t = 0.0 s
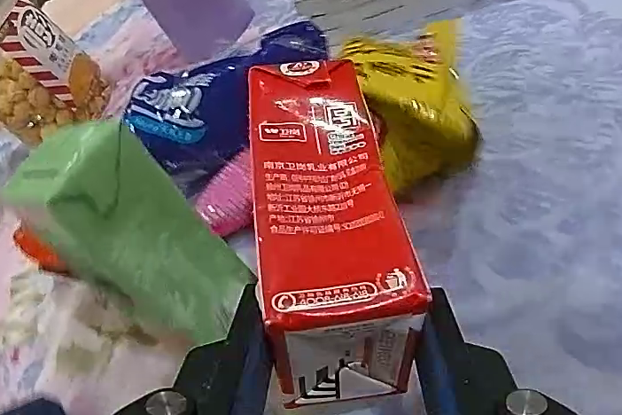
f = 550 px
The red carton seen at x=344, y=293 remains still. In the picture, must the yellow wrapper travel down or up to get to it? down
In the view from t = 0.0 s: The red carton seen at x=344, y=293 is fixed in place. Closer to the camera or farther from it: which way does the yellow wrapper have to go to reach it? closer
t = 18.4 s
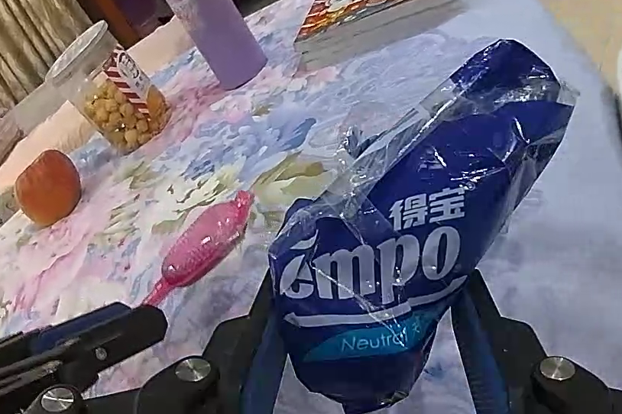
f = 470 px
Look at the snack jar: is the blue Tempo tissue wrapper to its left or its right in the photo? right
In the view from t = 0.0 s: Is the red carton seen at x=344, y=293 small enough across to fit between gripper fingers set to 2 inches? yes
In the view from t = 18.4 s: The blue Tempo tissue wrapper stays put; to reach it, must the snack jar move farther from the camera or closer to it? closer
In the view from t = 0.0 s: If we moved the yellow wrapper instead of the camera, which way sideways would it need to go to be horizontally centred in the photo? left
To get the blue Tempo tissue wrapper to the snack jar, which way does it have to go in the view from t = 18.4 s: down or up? up
